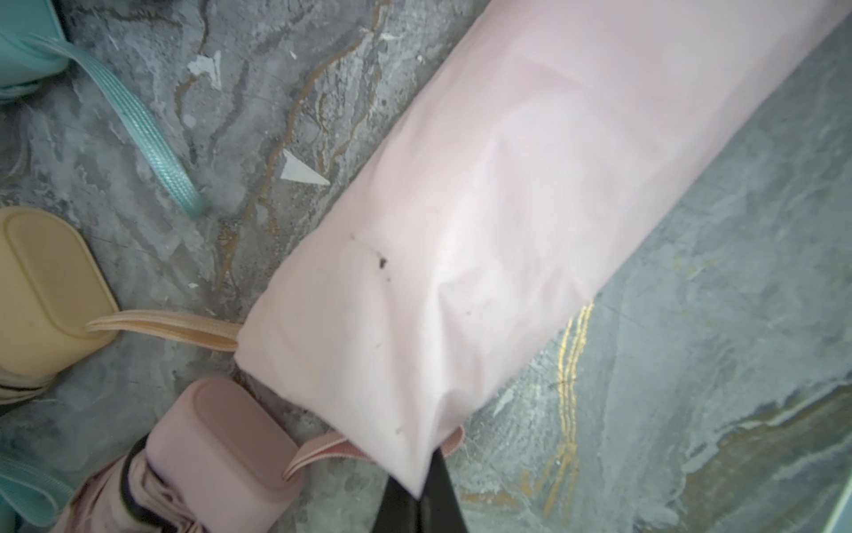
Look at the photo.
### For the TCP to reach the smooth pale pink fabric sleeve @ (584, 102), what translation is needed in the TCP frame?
Right: 4 centimeters, up: 9 centimeters, forward: 3 centimeters

